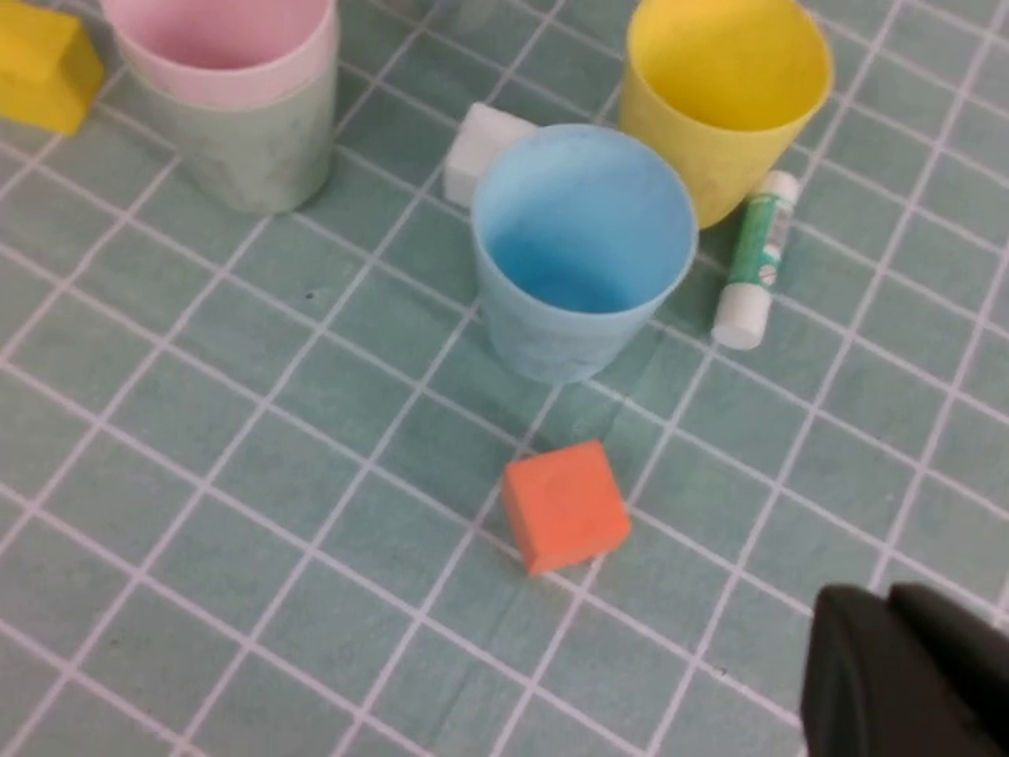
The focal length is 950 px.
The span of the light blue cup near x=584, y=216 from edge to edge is 91 millimeters.
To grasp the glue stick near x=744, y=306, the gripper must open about 18 millimeters.
